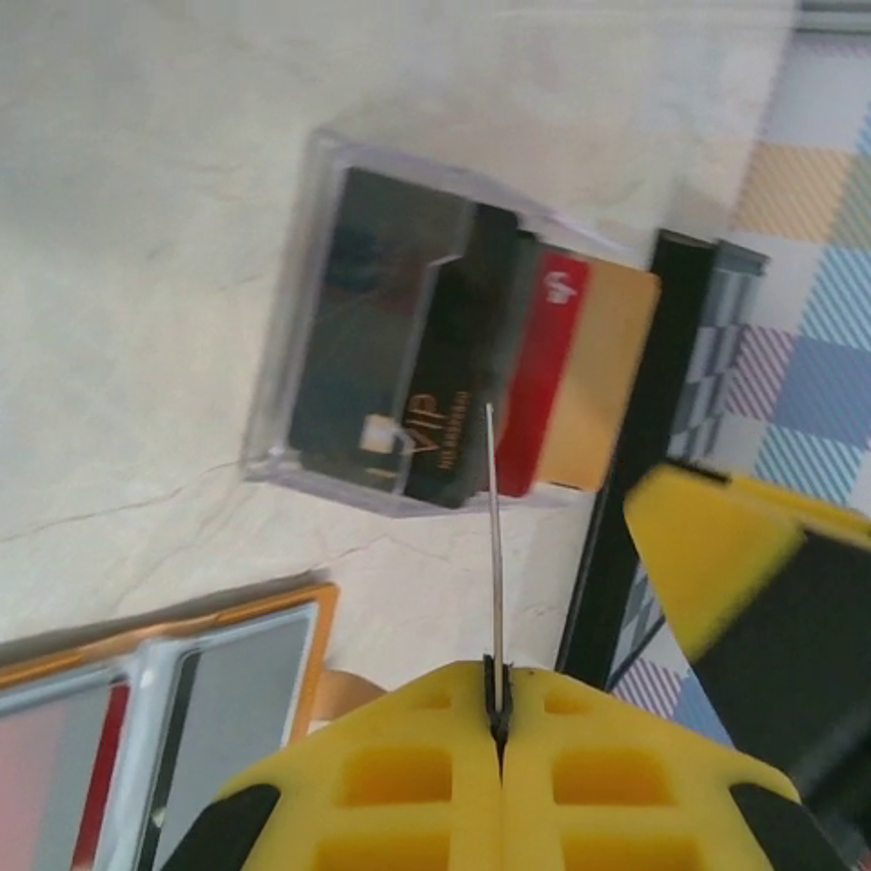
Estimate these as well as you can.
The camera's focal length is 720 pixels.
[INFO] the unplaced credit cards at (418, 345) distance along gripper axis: 133 millimeters
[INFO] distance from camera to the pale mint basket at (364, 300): Not in view
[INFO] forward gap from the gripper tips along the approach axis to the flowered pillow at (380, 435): No flowered pillow visible
